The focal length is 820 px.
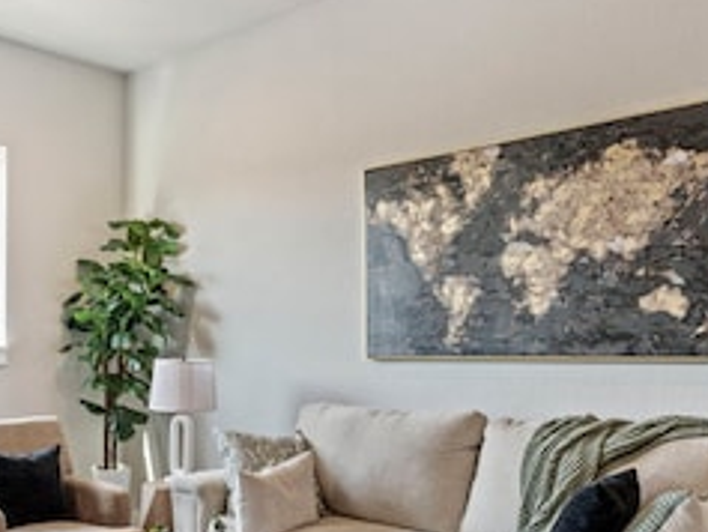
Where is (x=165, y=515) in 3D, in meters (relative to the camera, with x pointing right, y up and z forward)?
(-0.87, -1.15, 3.60)

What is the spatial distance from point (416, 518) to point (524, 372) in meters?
0.78

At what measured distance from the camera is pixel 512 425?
339 centimetres

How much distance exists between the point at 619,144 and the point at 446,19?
105 centimetres

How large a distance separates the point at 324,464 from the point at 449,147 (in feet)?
5.02

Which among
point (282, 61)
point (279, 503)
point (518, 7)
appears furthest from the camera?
point (282, 61)

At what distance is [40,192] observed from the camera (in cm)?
485

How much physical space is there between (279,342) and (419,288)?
0.95 metres

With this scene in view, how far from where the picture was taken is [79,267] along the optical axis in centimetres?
499

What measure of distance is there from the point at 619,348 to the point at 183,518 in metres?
1.90

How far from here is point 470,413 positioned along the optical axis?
3.52m

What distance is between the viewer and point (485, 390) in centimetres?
371

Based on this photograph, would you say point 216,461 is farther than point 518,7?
Yes

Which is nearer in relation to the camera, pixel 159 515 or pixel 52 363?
pixel 159 515

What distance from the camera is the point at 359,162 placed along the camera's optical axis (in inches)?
166

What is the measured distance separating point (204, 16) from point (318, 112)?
0.85m

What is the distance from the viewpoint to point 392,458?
3.43 m

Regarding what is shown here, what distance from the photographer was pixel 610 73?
3.51 m

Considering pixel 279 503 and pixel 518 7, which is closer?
pixel 279 503

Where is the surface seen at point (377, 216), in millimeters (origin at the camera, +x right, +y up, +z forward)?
(84, 222, 4083)

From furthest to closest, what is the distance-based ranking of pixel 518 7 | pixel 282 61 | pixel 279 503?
pixel 282 61 → pixel 518 7 → pixel 279 503

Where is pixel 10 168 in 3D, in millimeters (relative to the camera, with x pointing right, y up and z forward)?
(-2059, 572, 4704)

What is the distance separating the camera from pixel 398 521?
335 centimetres
